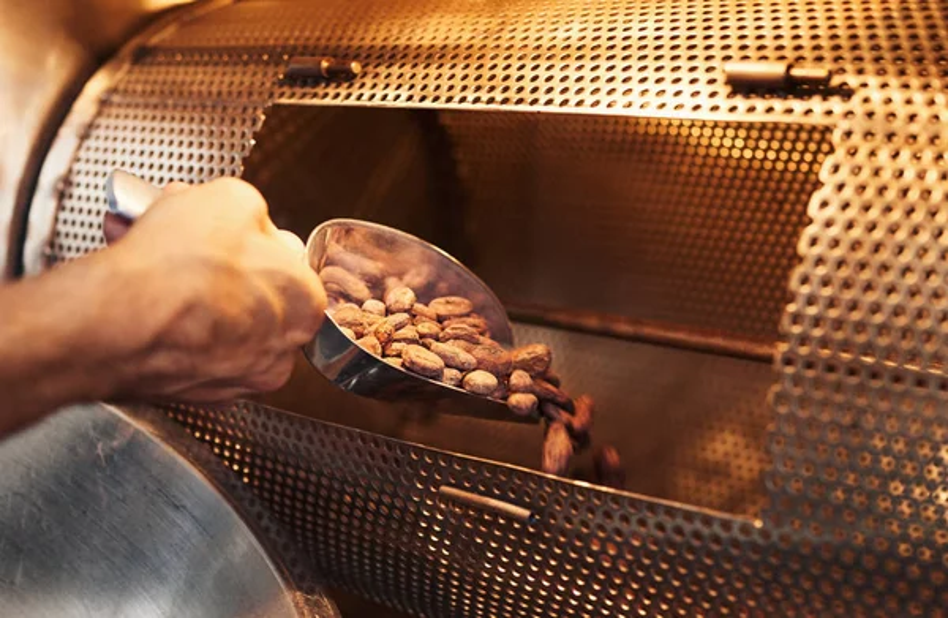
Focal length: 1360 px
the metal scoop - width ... 7.5 cm
